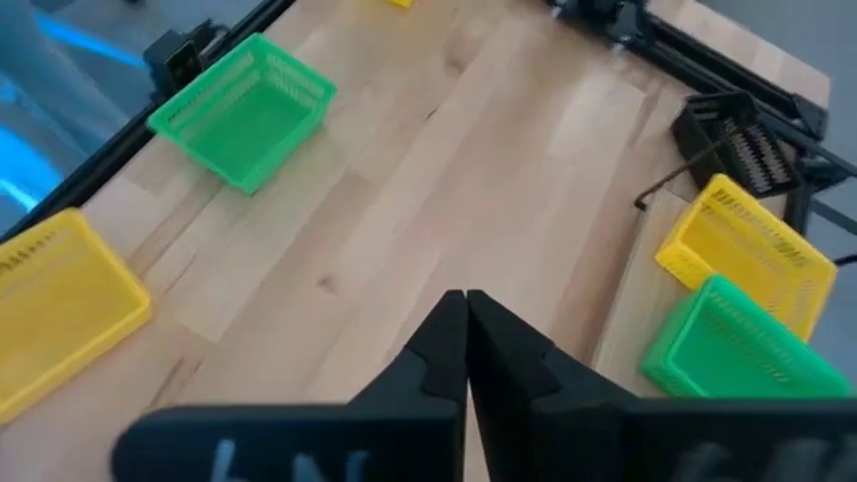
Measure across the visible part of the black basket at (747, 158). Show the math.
Actual size ≈ 15.9 cm
Edges: (697, 97), (758, 197)
Size in the image = √((758 − 697)² + (197 − 97)²) = 117 px
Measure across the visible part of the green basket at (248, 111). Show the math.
Actual size ≈ 12.1 cm
Edges: (206, 71), (289, 152)
Size in the image = √((289 − 206)² + (152 − 71)²) = 116 px
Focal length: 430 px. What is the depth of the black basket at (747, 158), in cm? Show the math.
Distance from the camera = focal length × actual size / size in the image = 430 × 15.9 / 117 = 58.4 cm
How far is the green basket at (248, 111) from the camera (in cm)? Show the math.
Distance from the camera = focal length × actual size / size in the image = 430 × 12.1 / 116 = 44.9 cm
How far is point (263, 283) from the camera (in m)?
0.43
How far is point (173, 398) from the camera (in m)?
0.38
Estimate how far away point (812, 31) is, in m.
2.11
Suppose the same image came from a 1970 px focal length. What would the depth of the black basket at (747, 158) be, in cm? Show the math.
Distance from the camera = focal length × actual size / size in the image = 1970 × 15.9 / 117 = 267.7 cm
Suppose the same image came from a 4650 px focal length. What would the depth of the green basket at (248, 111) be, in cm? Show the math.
Distance from the camera = focal length × actual size / size in the image = 4650 × 12.1 / 116 = 485.0 cm
